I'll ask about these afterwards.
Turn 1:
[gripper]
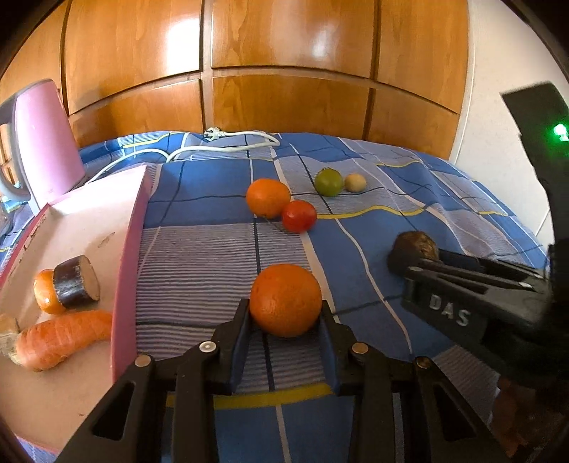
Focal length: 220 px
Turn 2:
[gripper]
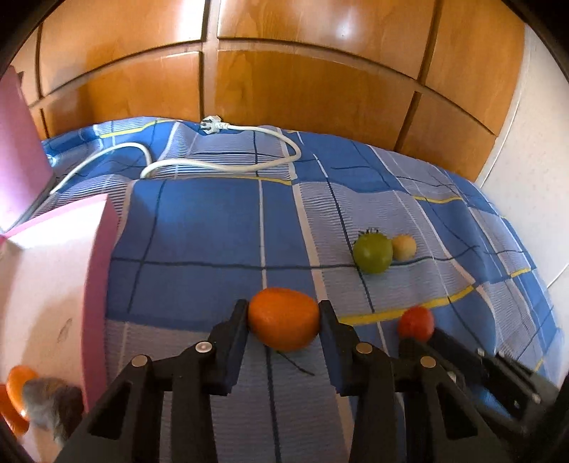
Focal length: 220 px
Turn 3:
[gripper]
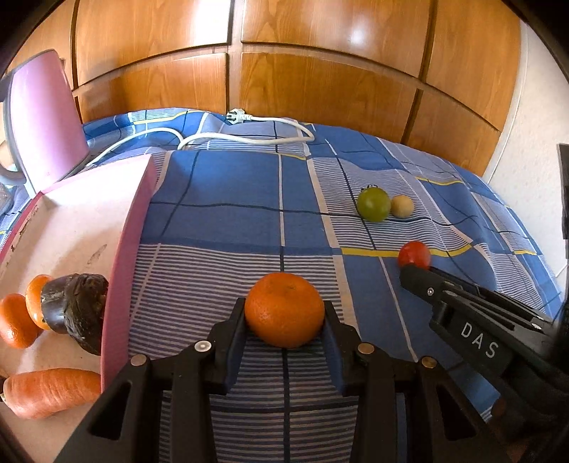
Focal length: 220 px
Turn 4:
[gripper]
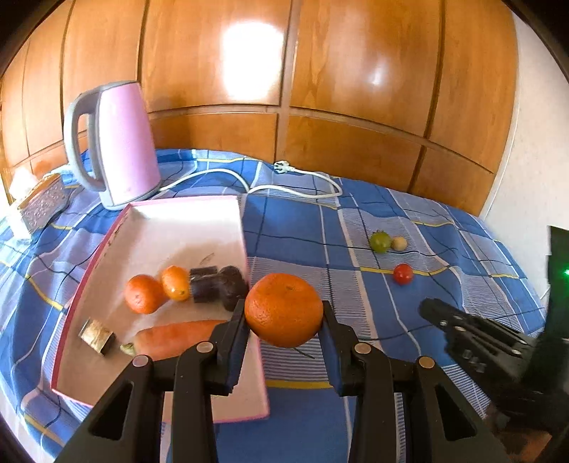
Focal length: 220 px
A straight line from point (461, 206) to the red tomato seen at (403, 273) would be 0.58 m long.
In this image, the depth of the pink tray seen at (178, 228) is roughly 0.30 m.
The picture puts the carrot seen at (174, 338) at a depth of 0.15 m.
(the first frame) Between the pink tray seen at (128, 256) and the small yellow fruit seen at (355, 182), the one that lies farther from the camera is the small yellow fruit.
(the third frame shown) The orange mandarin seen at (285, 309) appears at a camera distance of 0.09 m.
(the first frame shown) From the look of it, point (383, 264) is 0.16 m from the camera.
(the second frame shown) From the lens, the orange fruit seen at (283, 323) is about 0.10 m away.
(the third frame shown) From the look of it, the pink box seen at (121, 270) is 0.10 m from the camera.
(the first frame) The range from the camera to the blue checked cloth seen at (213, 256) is 0.16 m.
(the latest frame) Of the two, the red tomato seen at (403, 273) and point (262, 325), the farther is the red tomato seen at (403, 273).
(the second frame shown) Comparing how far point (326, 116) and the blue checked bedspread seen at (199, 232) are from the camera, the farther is point (326, 116).
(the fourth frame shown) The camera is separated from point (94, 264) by 0.19 m.
